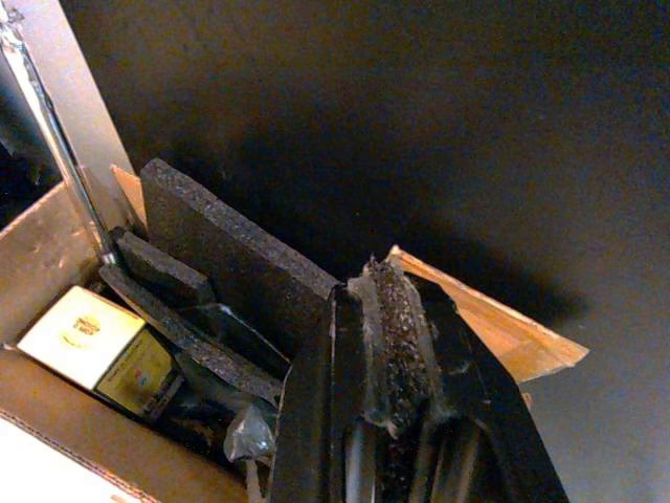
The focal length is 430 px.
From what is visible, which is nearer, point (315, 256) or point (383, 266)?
point (383, 266)

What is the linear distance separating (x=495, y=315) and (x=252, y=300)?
229mm

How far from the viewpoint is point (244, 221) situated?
14.45 inches

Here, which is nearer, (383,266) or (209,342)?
(383,266)

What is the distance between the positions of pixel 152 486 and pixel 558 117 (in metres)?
0.36

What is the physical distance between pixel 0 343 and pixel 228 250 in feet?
0.83

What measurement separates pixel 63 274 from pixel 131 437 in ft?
0.62

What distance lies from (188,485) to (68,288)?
0.25 meters

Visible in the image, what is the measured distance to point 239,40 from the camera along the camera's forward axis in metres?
0.24

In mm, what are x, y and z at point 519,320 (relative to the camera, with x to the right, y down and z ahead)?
(124, 50, 285)

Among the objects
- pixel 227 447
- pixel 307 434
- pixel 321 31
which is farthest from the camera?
pixel 227 447

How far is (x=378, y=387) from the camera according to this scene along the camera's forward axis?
0.07 metres

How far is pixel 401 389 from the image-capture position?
0.218 ft

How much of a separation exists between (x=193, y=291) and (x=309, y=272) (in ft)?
0.44

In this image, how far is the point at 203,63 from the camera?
27.2 centimetres

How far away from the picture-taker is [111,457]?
331 millimetres

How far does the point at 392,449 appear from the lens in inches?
2.52

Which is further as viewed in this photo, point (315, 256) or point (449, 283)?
point (315, 256)

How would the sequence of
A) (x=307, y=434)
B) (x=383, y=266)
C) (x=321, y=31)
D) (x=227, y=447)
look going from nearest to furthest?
1. (x=307, y=434)
2. (x=383, y=266)
3. (x=321, y=31)
4. (x=227, y=447)

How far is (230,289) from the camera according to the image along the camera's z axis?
0.42 m

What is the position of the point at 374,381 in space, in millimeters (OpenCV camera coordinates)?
(6, 21, 67)

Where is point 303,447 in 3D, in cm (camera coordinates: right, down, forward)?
(-0.5, 2.9, 6.1)

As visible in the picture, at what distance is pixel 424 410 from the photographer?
2.53 inches
